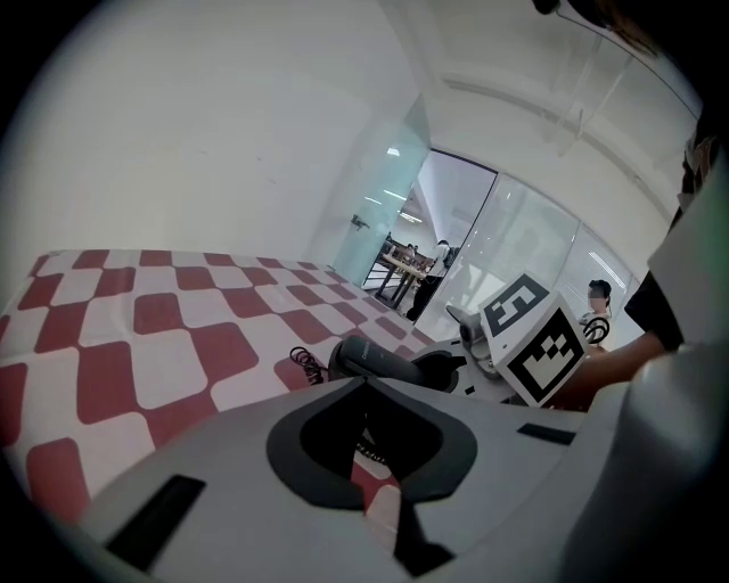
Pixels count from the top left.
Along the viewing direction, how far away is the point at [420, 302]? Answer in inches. The point at [420, 302] sits about 101.5 in away.
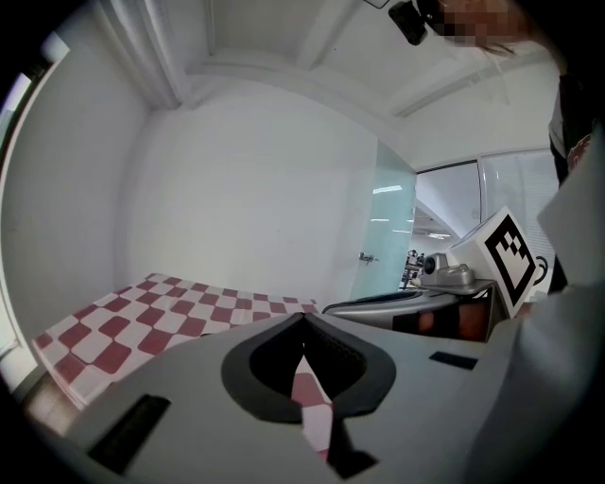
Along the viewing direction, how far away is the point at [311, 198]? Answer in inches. The point at [311, 198] sits about 49.0 in away.
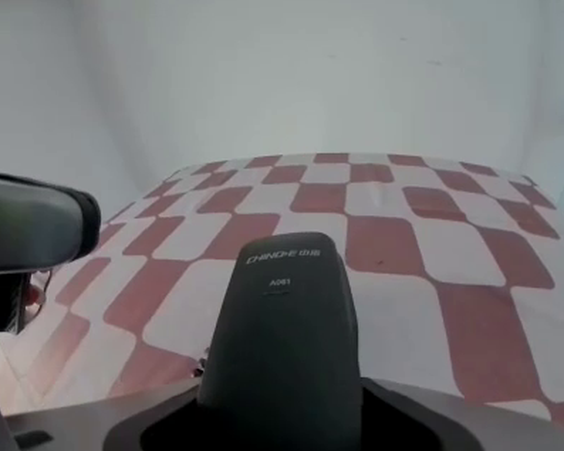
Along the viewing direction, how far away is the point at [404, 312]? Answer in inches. The point at [404, 312] sits about 4.7 in away.
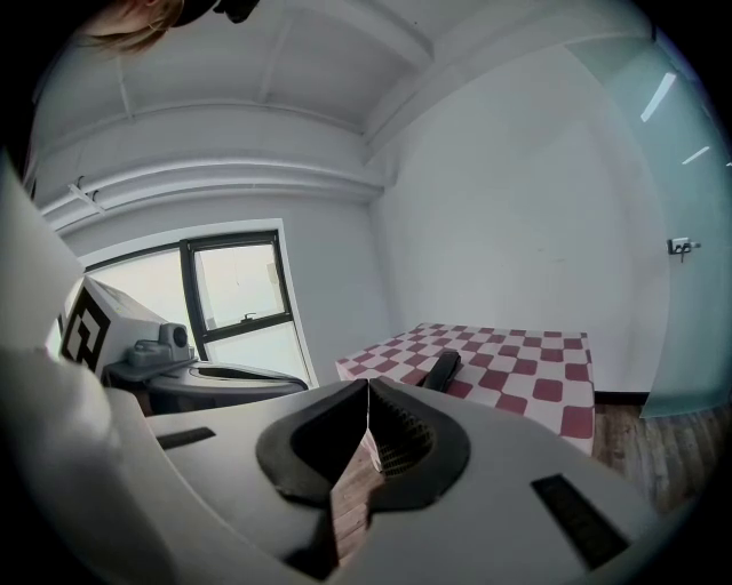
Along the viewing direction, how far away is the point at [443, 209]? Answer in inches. The point at [443, 209] sits about 49.9 in away.
